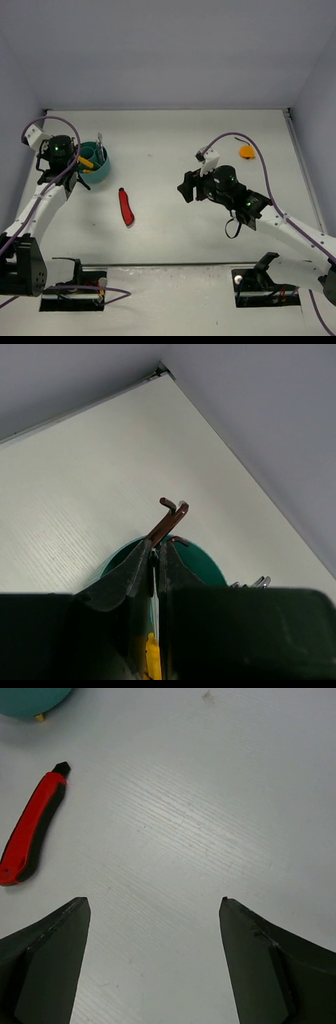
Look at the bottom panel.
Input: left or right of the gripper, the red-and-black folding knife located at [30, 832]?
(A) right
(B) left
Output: (B) left
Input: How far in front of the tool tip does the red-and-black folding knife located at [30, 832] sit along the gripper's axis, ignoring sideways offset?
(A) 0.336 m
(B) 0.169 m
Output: (B) 0.169 m
